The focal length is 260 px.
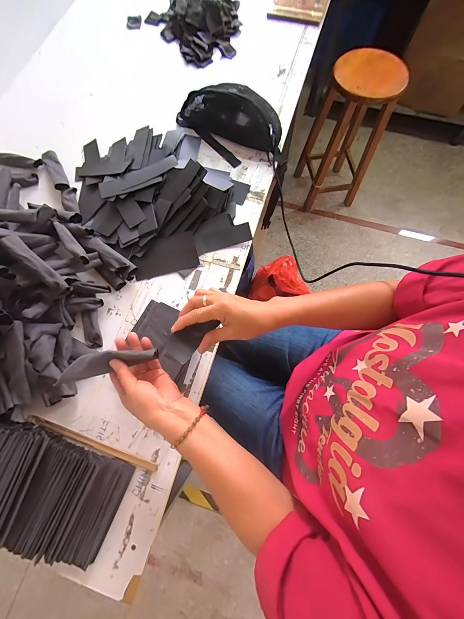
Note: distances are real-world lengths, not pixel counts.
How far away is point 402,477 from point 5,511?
0.546 m

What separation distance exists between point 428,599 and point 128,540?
0.461 m

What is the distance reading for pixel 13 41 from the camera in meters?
0.965

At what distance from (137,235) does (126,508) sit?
54.0 cm

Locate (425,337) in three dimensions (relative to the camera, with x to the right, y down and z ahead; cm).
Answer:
(20.4, 3.0, 27.1)

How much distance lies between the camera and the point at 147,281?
586mm

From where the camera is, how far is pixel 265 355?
24.20 inches

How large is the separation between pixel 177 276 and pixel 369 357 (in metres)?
0.423

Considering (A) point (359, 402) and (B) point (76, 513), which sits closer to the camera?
(A) point (359, 402)

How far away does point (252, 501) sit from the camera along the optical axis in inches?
12.87

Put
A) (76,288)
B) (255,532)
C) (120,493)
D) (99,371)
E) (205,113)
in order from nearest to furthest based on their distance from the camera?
(255,532) → (99,371) → (120,493) → (76,288) → (205,113)

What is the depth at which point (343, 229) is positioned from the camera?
1486 mm

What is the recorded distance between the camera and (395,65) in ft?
3.200

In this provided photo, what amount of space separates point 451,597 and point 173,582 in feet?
4.371

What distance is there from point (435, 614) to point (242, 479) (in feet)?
0.695

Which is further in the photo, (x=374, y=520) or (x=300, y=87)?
(x=300, y=87)

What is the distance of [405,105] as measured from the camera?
4.569 ft

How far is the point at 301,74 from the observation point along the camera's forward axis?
760 millimetres

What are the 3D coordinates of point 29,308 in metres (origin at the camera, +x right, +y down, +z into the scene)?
(-0.387, -0.001, 0.488)

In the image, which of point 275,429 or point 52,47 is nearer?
point 275,429

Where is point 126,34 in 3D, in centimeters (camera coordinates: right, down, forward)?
(-35.3, -91.9, 85.6)

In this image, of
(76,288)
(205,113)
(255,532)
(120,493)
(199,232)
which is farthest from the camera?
(205,113)

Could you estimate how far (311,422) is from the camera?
0.348 meters
